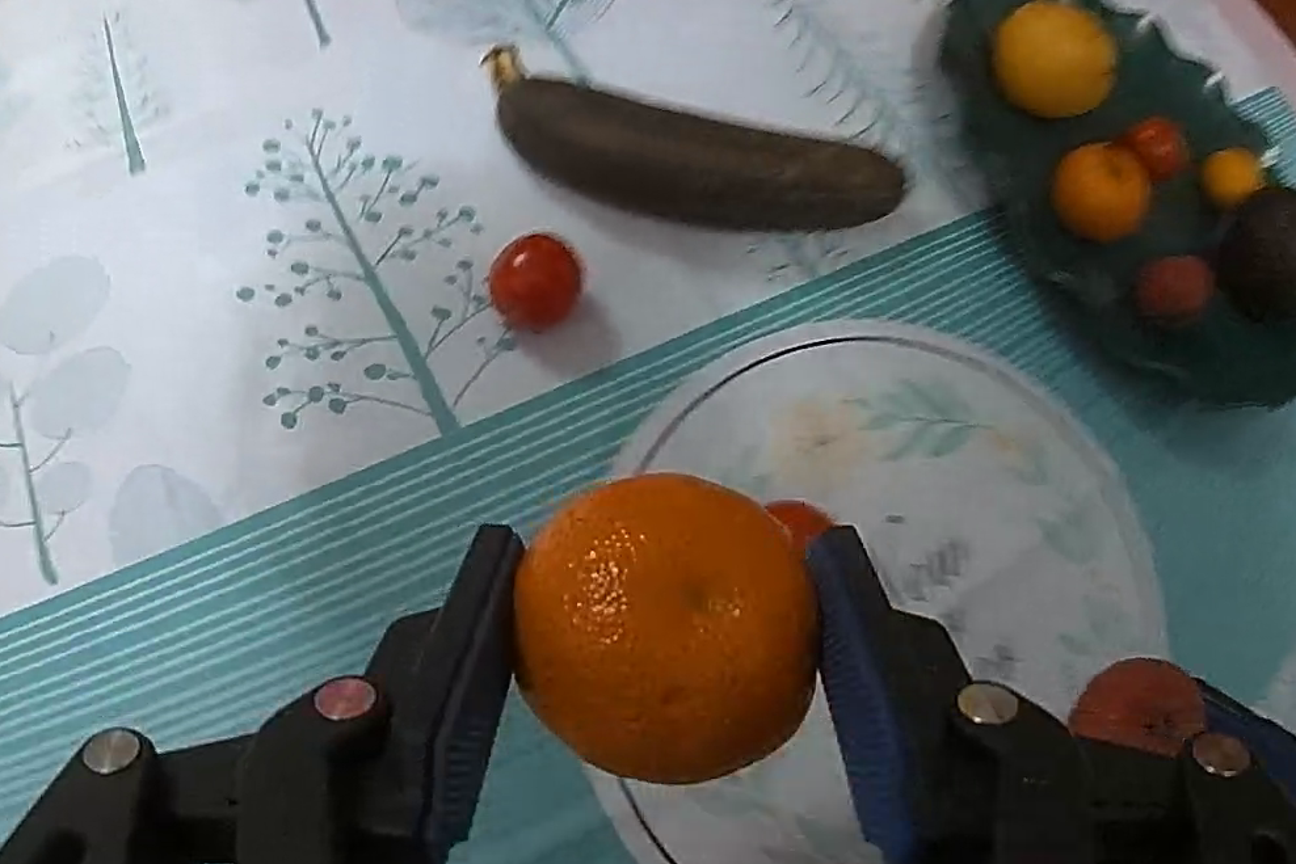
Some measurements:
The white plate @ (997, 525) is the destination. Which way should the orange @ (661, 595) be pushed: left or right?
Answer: right
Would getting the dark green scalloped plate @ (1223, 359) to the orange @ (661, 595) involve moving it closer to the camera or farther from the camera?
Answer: closer
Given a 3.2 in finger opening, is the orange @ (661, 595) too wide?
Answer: Nope
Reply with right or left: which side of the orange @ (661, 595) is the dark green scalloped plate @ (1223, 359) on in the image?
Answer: right
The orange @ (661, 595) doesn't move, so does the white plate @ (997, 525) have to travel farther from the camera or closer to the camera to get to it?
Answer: closer
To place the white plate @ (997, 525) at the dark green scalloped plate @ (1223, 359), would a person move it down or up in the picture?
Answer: up
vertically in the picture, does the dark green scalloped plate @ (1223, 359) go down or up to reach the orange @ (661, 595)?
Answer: down
